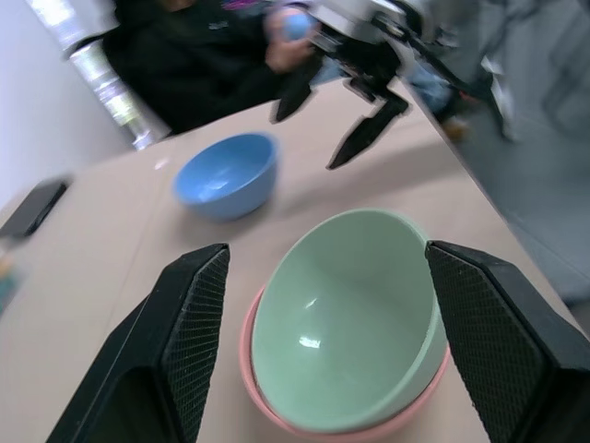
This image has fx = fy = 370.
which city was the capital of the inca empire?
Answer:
cusco was the capital of the inca empire.
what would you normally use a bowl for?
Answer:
it's normally used for holding or serving food.
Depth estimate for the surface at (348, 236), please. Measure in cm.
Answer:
26 cm
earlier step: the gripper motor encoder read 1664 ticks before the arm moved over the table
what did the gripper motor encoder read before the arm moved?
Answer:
it read 1664 ticks.
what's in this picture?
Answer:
it's a close view of a tabletop with some plastic-looking bowls between a gripper's dark fingers and another robot arm further back.
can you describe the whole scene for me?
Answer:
a pale table holds a light green bowl nested in a pink one, with a blue bowl behind them. dark gripper fingers frame the near bowls, and another robot gripper reaches over the table in the background. someone in dark clothing is at the far side, and a dark flat object lies near the left edge.
